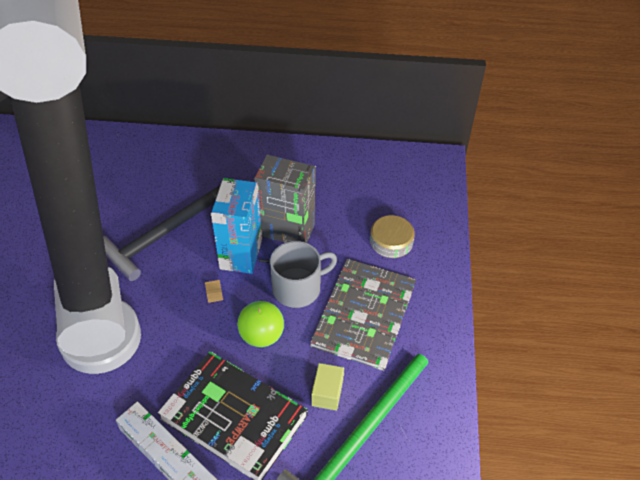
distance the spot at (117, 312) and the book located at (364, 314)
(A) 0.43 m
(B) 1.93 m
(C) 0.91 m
A
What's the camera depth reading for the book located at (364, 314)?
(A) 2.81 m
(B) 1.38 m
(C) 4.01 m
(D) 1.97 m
B
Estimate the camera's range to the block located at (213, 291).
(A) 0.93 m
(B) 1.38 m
B
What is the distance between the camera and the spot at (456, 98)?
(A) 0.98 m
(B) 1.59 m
B
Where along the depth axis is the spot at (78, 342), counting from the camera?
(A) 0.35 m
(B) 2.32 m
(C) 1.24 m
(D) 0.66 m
C
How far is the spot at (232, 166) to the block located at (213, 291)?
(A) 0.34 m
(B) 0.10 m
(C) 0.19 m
A
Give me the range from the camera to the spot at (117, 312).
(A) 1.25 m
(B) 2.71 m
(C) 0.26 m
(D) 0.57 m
A
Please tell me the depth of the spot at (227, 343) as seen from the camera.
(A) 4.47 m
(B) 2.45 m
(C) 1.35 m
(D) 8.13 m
C
